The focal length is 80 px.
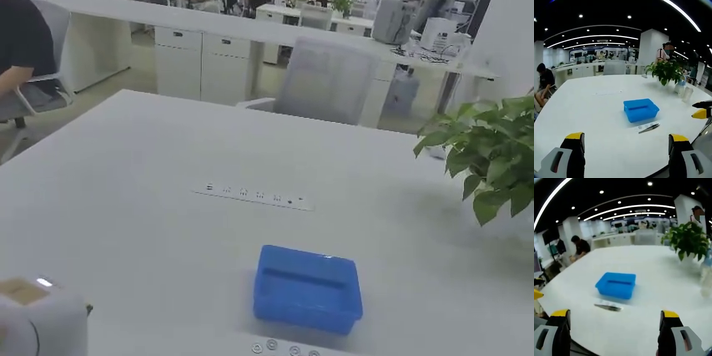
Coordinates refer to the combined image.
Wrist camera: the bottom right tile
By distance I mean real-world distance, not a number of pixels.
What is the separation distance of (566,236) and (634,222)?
14.261ft

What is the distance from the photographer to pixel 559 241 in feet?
6.150

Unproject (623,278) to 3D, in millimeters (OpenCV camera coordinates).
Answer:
(3, 61, 411)

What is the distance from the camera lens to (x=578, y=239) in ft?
5.520

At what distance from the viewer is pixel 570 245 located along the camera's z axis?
3350 millimetres

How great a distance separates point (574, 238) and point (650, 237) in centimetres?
174.9

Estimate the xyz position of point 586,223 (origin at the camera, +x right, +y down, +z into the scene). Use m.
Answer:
(-2.441, -3.113, 4.404)

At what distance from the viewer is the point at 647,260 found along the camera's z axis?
61.8 centimetres

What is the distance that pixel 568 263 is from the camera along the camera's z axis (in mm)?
2015

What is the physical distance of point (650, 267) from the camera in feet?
1.720

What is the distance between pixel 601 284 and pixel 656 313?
28.8 cm

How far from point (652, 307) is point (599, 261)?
0.630m

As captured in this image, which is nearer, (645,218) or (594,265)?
(594,265)

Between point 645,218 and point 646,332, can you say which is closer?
point 646,332

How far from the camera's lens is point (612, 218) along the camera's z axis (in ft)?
17.232

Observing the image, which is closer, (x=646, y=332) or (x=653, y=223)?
(x=646, y=332)

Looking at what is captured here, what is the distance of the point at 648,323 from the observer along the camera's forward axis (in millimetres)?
209
